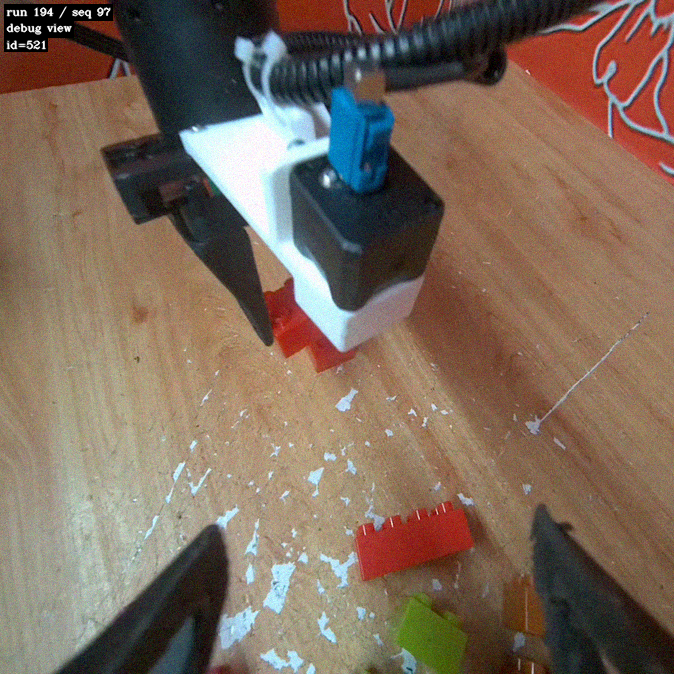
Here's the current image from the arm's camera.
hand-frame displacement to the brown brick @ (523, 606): right 8 centimetres; down 13 centimetres; forward 6 centimetres
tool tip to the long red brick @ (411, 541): 13 centimetres
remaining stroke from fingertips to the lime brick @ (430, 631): 4 centimetres
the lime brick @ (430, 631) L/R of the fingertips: right
